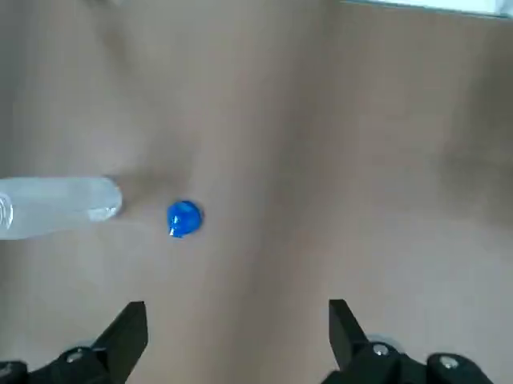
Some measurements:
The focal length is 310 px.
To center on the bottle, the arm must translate left.
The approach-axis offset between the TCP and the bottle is twenty-eight centimetres.
